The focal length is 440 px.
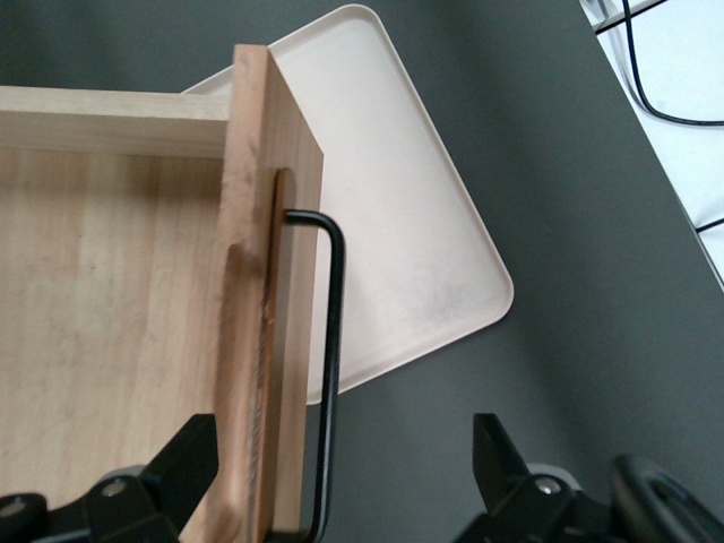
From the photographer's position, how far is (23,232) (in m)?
0.287

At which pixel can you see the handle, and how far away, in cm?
[329, 375], 21.9 cm

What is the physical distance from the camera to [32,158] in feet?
0.947

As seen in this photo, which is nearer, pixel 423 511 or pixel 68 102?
pixel 68 102

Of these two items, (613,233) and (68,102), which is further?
(613,233)

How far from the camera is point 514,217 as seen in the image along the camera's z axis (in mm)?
455

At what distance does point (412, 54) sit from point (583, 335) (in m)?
0.349

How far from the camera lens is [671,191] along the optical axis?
1.435 ft

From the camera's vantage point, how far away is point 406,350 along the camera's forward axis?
0.462 metres

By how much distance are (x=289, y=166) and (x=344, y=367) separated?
0.946ft

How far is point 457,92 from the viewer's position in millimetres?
466

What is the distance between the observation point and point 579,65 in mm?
452

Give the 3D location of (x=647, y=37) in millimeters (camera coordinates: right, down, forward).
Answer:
(292, -244, 451)

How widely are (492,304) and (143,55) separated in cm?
49.3

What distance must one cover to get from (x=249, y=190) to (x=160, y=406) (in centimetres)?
17.4

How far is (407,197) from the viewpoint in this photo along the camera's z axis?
468mm

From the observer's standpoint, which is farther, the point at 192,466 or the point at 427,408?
the point at 427,408

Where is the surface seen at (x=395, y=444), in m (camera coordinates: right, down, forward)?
(0.029, 0.182, 0.460)
